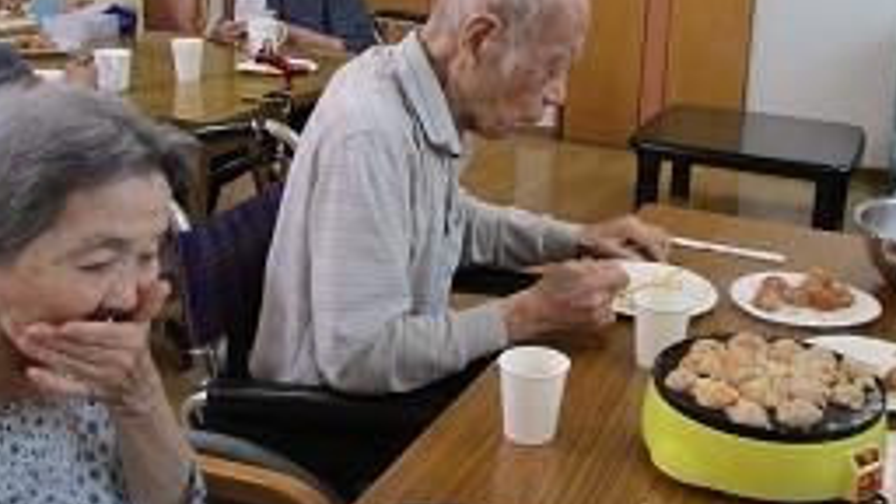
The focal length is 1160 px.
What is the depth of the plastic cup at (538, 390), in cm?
131.5
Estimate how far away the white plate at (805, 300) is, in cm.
177.1
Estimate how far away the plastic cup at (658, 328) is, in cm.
155.9
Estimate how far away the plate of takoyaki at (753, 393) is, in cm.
129.0
